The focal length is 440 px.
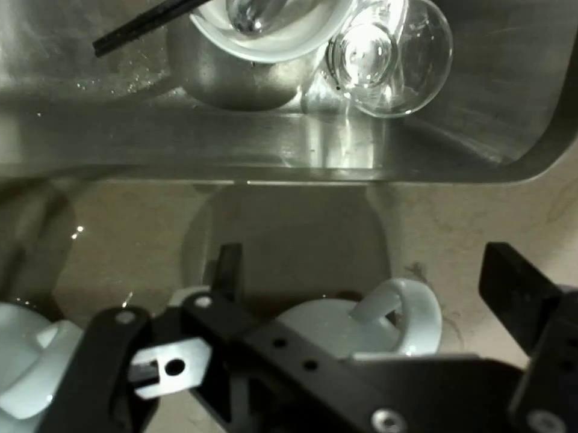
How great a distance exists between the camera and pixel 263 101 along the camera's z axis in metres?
0.352

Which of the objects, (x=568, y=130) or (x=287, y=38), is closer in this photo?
(x=568, y=130)

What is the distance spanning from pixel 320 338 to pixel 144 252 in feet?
0.275

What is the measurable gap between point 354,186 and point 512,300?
77 mm

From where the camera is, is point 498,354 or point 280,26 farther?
point 280,26

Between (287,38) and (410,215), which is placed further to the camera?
(287,38)

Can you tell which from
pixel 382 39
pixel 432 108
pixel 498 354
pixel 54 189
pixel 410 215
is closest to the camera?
pixel 54 189

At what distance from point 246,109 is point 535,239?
22.7 cm

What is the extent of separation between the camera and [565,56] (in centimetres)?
20.4

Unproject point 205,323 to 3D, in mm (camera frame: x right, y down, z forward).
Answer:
(-20, 26, 106)

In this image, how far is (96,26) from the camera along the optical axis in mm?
325

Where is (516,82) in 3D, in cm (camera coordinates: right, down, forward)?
(12.2, -7.2, 24.0)

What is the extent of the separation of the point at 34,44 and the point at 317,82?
21.3cm

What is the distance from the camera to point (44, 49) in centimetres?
32.4

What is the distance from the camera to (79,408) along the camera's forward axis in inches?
3.13

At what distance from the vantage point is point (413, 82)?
1.031ft

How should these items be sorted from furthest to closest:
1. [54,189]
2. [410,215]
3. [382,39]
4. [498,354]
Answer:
[382,39] → [498,354] → [410,215] → [54,189]

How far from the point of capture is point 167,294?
0.654 ft

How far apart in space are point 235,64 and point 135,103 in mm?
83

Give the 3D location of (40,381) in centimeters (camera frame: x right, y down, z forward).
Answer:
(-7.8, 5.2, 13.7)

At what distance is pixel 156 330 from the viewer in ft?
0.365

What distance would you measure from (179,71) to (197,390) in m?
0.281

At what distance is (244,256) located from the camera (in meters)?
0.197
